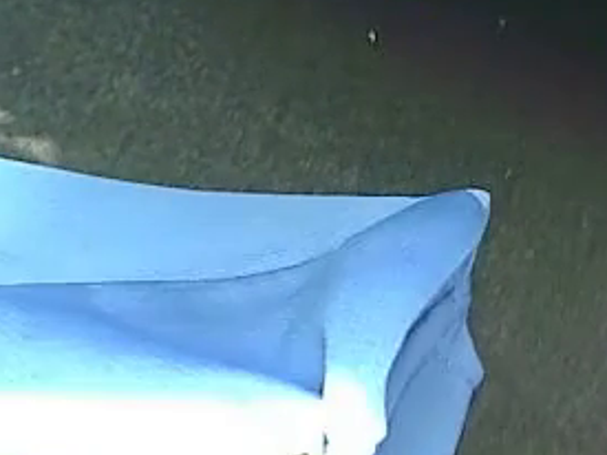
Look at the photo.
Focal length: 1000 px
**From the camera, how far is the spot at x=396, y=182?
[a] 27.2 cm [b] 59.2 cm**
[a] 27.2 cm

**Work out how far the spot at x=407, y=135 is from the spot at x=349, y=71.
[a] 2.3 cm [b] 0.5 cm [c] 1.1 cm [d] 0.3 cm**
[a] 2.3 cm

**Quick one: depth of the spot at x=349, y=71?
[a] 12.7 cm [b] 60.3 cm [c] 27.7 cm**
[c] 27.7 cm

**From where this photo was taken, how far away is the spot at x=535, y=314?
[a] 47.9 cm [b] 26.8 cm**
[b] 26.8 cm

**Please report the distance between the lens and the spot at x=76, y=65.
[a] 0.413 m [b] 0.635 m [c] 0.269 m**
[c] 0.269 m

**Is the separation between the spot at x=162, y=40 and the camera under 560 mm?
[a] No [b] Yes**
[b] Yes

